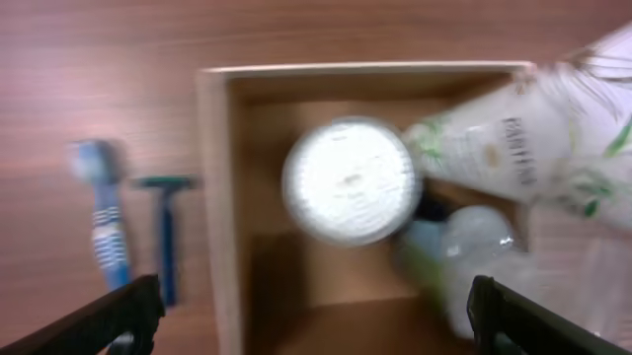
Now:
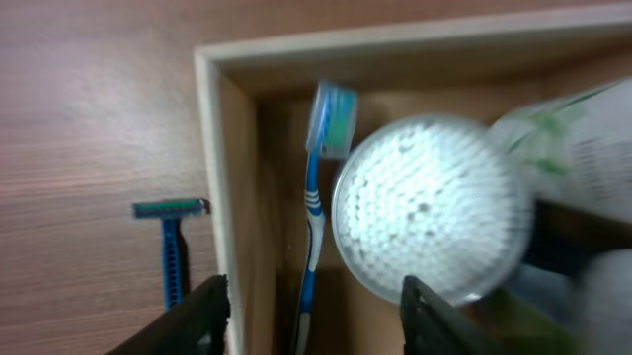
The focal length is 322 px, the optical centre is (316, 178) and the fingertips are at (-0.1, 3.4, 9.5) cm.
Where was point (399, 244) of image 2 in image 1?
[331, 203]
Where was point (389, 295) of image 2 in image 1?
[325, 237]
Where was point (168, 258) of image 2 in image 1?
[165, 222]
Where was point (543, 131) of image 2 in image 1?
[431, 132]
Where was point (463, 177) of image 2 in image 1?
[376, 159]
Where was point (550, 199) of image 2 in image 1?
[436, 176]
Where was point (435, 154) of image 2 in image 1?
[358, 143]
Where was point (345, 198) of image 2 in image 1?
[293, 172]
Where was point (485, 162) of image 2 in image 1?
[391, 149]
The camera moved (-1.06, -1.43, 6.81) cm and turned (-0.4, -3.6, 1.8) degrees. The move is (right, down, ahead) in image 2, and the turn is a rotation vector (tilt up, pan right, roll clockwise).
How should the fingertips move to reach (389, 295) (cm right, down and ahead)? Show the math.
Same point in image 1: (325, 237)
Lens distortion: small
With the camera's turn undone = (325, 237) rotated by (0.4, 3.6, -1.8) degrees = (347, 234)
Shift in y = 234 - 295 = -61 px
Pixels from centre = 234 - 178 = 56 px
Depth = (focal length · move down - pixels from centre · move ahead) / shift = (322 · (-1.43) - 56 · 6.81) / (-61) = (-460.46 - 381.36) / (-61) = -841.82 / (-61) = 13.8 cm
Right of the camera = (x - centre x) · depth / focal length = (389 - 316) · 13.8 / 322 = 3.1 cm
Down from the camera = (y - centre y) · depth / focal length = (295 - 178) · 13.8 / 322 = 5.0 cm
From the fingertips = (right, down, depth) - fingertips = (3.1, 5.0, 13.8) - (-0.1, 3.4, 9.5) = (3.2, 1.6, 4.3) cm
Would closing now pinch that exact spot? no
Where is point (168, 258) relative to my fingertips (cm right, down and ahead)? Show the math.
Same point in image 1: (165, 222)
Lens distortion: small
With the camera's turn undone = (165, 222) rotated by (0.4, 3.6, -1.8) degrees = (190, 223)
Shift in y = 223 - 258 = -35 px
Pixels from centre = 223 - 178 = 45 px
Depth = (focal length · move down - pixels from centre · move ahead) / shift = (322 · (-1.43) - 45 · 6.81) / (-35) = (-460.46 - 306.45) / (-35) = -766.91 / (-35) = 21.9 cm
Right of the camera = (x - centre x) · depth / focal length = (168 - 316) · 21.9 / 322 = -10.1 cm
Down from the camera = (y - centre y) · depth / focal length = (258 - 178) · 21.9 / 322 = 5.4 cm
From the fingertips = (right, down, depth) - fingertips = (-10.1, 5.4, 21.9) - (-0.1, 3.4, 9.5) = (-10.0, 2.0, 12.4) cm
Would closing now pinch that exact spot? no
